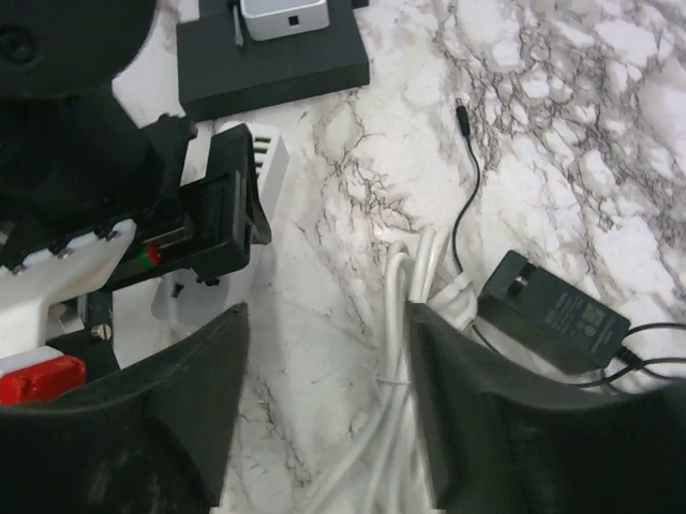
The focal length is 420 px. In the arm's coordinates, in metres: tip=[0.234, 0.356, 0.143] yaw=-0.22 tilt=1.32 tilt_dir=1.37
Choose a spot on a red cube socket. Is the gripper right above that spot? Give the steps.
Red cube socket: at (46, 380)
Where the gripper would land: (352, 378)
Offset right in the image ≈ -0.076 m
Offset up in the image ≈ -0.027 m
Image right, in the arm's axes = (cos(yaw), sin(yaw)) = (cos(-0.22), sin(-0.22)) = (0.976, -0.218)
Image up, in the arm's axes = (-sin(yaw), cos(yaw)) = (0.218, 0.976)
Move = offset right * image right + offset up * image up = -0.076 * (0.976, -0.218) + (-0.027) * (0.218, 0.976) = (-0.080, -0.010) m
Target = tip + move = (0.234, 0.356) + (-0.080, -0.010) = (0.154, 0.346) m
Length of the move = sqrt((-0.080)^2 + (-0.010)^2) = 0.081 m
Lined up (within 0.02 m)? 0.081 >= 0.02, so no
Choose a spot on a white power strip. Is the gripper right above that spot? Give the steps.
White power strip: at (198, 304)
Where the gripper would land: (352, 378)
Offset right in the image ≈ -0.095 m
Offset up in the image ≈ 0.042 m
Image right, in the arm's axes = (cos(yaw), sin(yaw)) = (cos(-0.22), sin(-0.22)) = (0.976, -0.218)
Image up, in the arm's axes = (-sin(yaw), cos(yaw)) = (0.218, 0.976)
Move = offset right * image right + offset up * image up = -0.095 * (0.976, -0.218) + 0.042 * (0.218, 0.976) = (-0.084, 0.062) m
Target = tip + move = (0.234, 0.356) + (-0.084, 0.062) = (0.150, 0.418) m
Length of the move = sqrt((-0.084)^2 + 0.062^2) = 0.104 m
Lined up (within 0.02 m)? 0.104 >= 0.02, so no
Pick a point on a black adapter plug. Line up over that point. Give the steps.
Black adapter plug: at (527, 302)
Where the gripper would land: (352, 378)
Offset right in the image ≈ 0.101 m
Offset up in the image ≈ 0.031 m
Image right, in the arm's axes = (cos(yaw), sin(yaw)) = (cos(-0.22), sin(-0.22)) = (0.976, -0.218)
Image up, in the arm's axes = (-sin(yaw), cos(yaw)) = (0.218, 0.976)
Move = offset right * image right + offset up * image up = 0.101 * (0.976, -0.218) + 0.031 * (0.218, 0.976) = (0.105, 0.008) m
Target = tip + move = (0.234, 0.356) + (0.105, 0.008) = (0.339, 0.364) m
Length of the move = sqrt(0.105^2 + 0.008^2) = 0.105 m
Lined up to begin with (within 0.02 m)? 0.105 >= 0.02, so no
